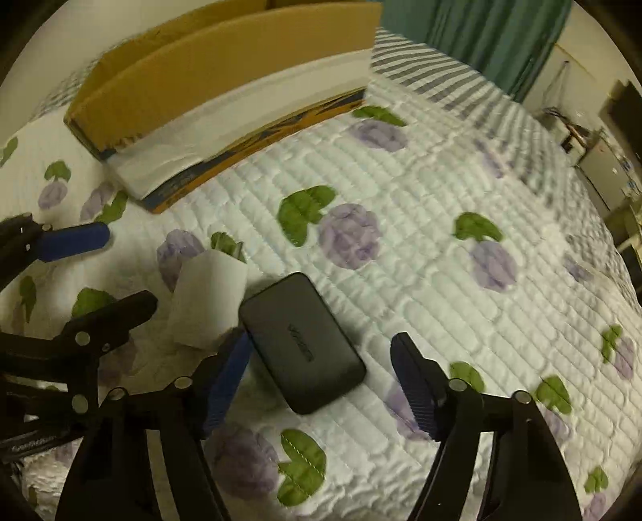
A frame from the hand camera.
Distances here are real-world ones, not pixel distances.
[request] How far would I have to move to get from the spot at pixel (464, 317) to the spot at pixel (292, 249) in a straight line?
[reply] 124 mm.
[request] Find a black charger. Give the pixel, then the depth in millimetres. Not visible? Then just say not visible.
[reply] (301, 341), 115 mm
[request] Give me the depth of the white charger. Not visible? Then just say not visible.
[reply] 115 mm.
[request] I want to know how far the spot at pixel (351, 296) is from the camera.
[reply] 149 mm.
